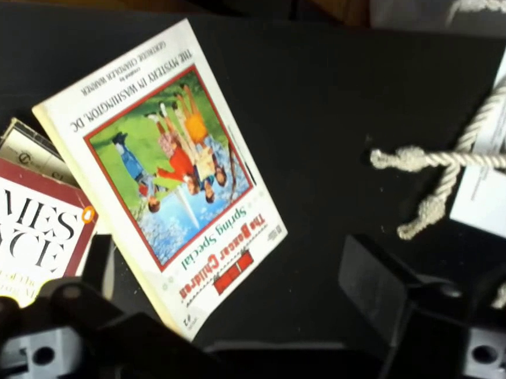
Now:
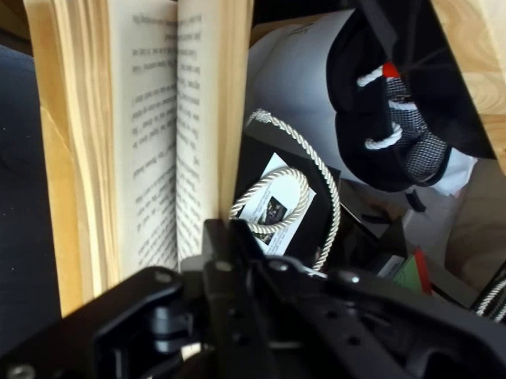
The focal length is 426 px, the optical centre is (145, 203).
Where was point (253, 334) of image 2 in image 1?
on the gripper
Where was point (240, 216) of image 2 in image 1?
[473, 150]
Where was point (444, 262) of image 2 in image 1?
out of view
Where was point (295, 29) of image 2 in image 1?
out of view
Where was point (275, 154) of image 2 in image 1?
out of view
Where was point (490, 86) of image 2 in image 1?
out of view
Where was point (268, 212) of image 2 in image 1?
out of view
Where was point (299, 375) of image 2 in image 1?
on the gripper
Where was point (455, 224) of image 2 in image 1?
out of view
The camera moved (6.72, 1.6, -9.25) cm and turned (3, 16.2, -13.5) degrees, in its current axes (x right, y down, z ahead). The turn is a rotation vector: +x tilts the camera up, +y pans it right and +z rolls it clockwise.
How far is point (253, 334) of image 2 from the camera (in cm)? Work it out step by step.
Same point in image 1: it moves with the camera, so can't triangulate
Depth by eye: about 9.1 cm
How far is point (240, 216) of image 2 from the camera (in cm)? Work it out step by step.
Same point in image 1: (473, 150)
Lens distortion: small
Without the rotation = (473, 150) rotated by (-3, -16.2, 13.5) degrees = (313, 232)
Disparity in x = 313 - 240 = 73 px
Pixels from centre = 313 - 145 = 168 px
Depth = (focal length * move right - pixels from centre * move ahead) / disparity = (426 * 6.72 - 168 * (-9.25)) / 73 = (2862.72 - (-1554)) / 73 = 4416.72 / 73 = 60.5 cm
